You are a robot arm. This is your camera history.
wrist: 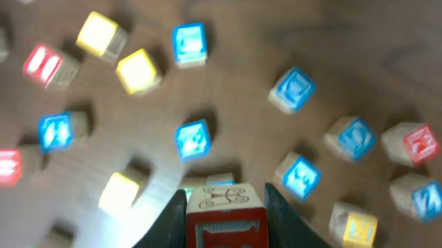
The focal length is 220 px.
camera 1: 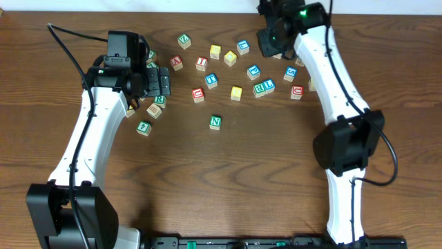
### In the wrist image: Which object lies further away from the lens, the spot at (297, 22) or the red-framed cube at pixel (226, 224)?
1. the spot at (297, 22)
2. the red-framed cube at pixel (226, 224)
1

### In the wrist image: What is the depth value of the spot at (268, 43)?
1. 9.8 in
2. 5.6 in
1

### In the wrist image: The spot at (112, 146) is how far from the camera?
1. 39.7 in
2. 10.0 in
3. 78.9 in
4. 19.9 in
2

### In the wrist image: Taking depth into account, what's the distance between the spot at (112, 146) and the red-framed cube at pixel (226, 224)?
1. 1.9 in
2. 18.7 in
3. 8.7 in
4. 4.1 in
3

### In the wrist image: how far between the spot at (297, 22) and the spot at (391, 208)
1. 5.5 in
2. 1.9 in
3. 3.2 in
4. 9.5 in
4

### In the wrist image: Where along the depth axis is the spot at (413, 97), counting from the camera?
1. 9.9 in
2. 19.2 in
1

